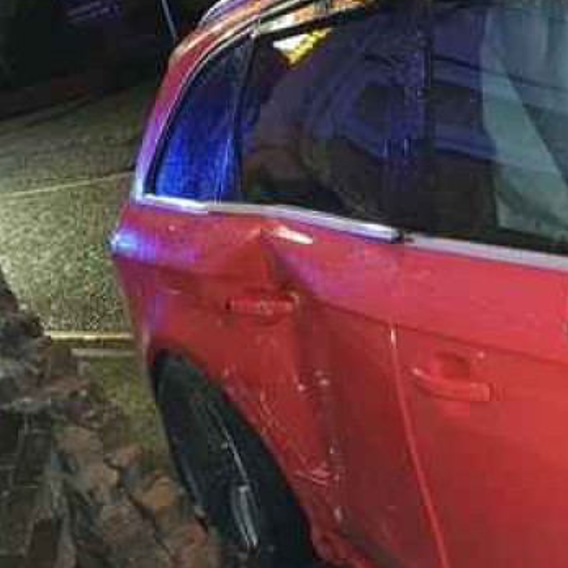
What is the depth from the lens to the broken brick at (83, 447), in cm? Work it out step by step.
Edge pixels: (55, 448), (103, 448)
Real span parallel to the image plane ≈ 14.9 cm
Span in pixels = 103 - 55 = 48 px
Focal length ≈ 1170 px
Depth = focal length * real span / span in pixels = 1170 * 14.9 / 48 = 363.2 cm
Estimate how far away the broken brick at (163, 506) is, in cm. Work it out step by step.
Edge pixels: (148, 479), (178, 529)
Real span parallel to the image plane ≈ 17.7 cm
Span in pixels = sqrt((178 - 148)^2 + (529 - 479)^2) = 58 px
Depth = focal length * real span / span in pixels = 1170 * 17.7 / 58 = 357.1 cm
